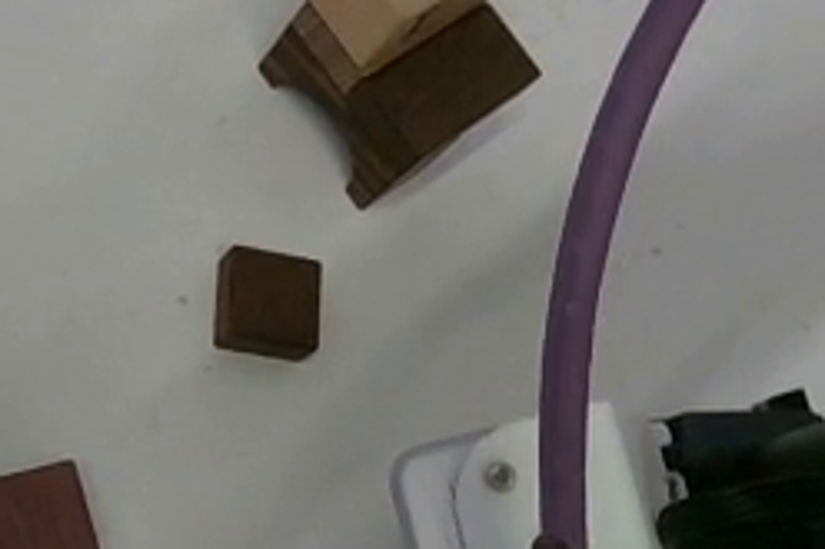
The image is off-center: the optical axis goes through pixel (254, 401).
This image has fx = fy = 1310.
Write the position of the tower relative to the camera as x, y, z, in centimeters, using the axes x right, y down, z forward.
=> (4.3, -10.6, 38.7)
